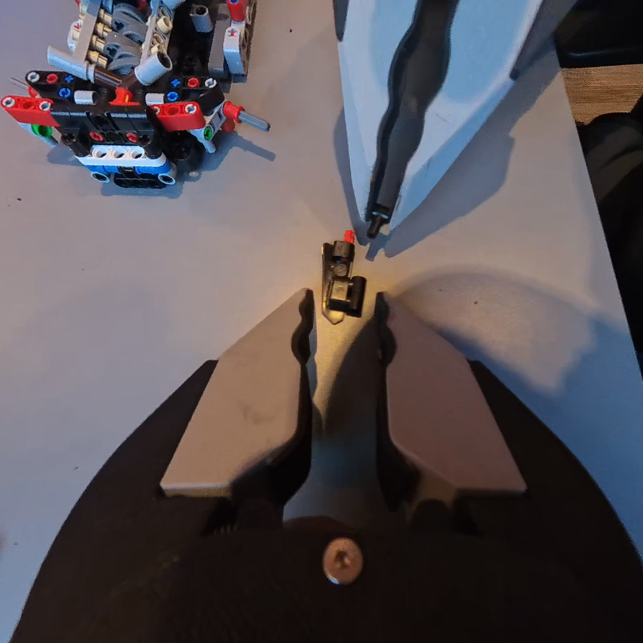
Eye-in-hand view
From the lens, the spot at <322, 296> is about 0.158 metres away.
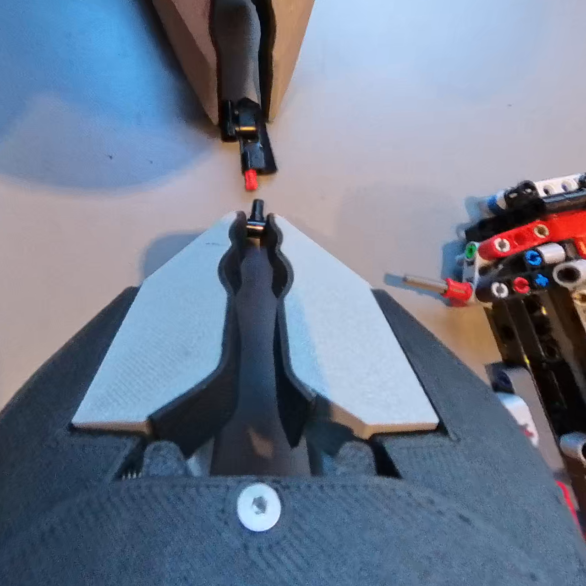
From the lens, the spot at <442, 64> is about 0.175 metres away.
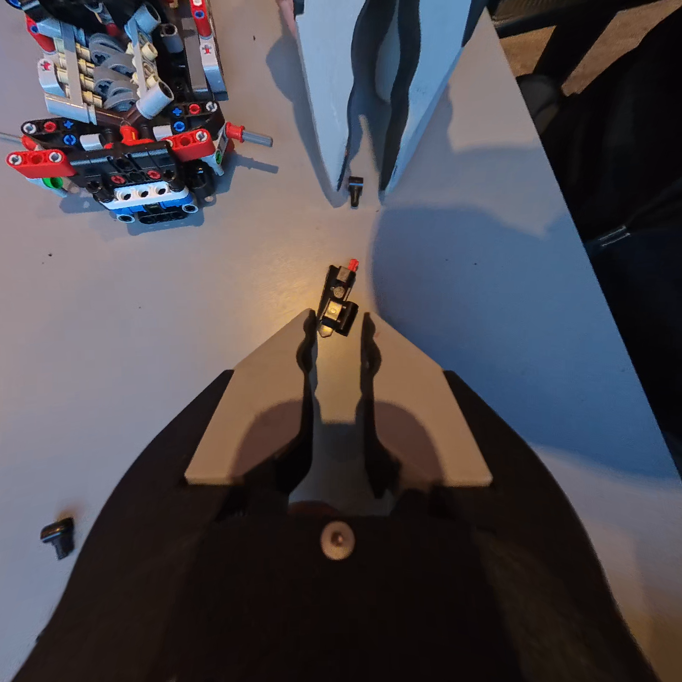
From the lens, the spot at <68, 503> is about 0.134 metres away.
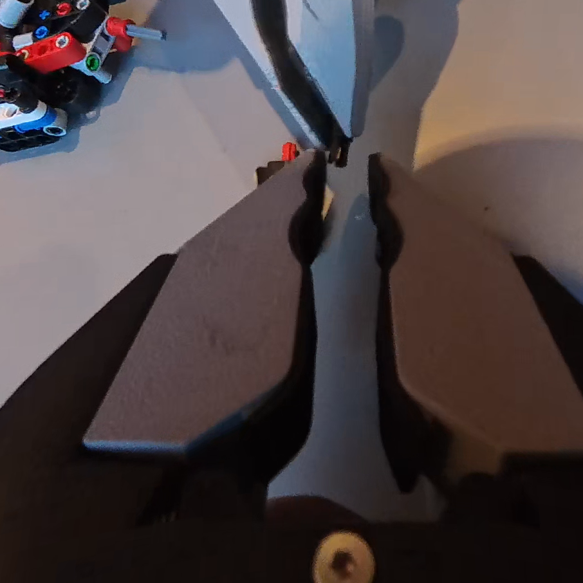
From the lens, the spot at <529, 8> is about 0.157 metres away.
